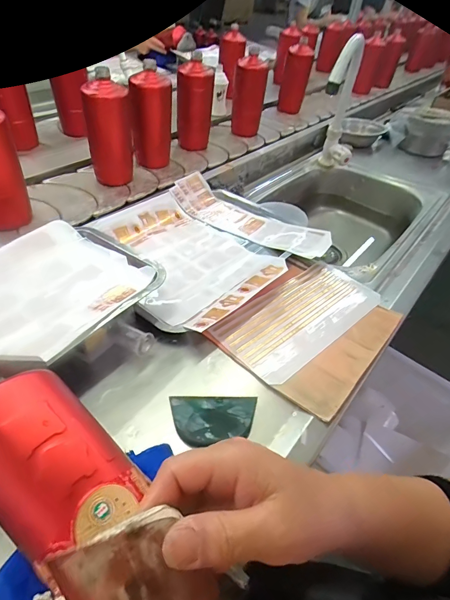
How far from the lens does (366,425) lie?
1035 mm

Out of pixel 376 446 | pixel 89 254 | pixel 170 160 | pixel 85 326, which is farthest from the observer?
pixel 376 446

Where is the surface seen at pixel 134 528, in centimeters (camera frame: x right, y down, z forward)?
(-4.3, 10.9, 16.7)

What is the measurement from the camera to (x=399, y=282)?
569mm

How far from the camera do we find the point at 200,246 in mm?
611

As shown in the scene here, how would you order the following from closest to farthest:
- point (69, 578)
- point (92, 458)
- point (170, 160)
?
point (69, 578) → point (92, 458) → point (170, 160)

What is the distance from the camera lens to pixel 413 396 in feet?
3.386

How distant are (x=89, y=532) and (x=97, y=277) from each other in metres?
0.326

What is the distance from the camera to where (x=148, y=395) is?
0.410m

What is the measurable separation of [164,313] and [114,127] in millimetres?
378

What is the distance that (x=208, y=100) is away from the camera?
2.554ft

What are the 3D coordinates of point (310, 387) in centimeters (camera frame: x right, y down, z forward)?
(10.1, 10.4, 41.7)

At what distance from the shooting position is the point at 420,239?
0.658 m

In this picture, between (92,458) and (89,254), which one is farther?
(89,254)

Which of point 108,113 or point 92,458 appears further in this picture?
point 108,113

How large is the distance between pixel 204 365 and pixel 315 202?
0.643 meters

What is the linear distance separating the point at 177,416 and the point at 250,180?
649 millimetres

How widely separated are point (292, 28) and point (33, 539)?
145.4 centimetres

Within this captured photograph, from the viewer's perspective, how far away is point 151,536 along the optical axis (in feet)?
0.556

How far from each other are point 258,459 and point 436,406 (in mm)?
1018

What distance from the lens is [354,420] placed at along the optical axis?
3.395 ft

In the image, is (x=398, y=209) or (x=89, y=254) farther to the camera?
(x=398, y=209)

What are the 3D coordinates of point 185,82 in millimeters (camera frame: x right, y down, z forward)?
(-85, -466, 755)
